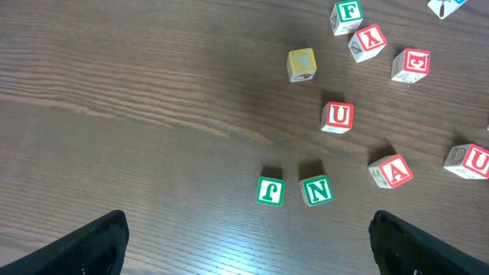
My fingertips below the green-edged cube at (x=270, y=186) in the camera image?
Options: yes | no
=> yes
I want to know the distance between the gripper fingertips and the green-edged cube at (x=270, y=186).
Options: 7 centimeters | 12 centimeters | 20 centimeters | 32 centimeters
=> 20 centimeters
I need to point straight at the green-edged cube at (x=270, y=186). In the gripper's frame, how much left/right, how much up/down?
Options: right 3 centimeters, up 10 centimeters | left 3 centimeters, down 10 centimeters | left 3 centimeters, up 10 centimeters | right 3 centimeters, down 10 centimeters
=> right 3 centimeters, down 10 centimeters
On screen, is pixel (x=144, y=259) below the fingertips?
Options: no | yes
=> yes
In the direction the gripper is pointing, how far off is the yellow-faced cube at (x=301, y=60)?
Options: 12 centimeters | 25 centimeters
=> 25 centimeters
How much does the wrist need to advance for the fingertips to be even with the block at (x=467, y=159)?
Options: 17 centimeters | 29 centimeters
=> 17 centimeters
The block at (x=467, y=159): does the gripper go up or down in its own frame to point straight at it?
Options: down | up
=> down
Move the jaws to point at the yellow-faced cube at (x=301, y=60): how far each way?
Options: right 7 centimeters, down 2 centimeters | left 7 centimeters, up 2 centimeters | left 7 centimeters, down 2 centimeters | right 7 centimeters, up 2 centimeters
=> right 7 centimeters, up 2 centimeters
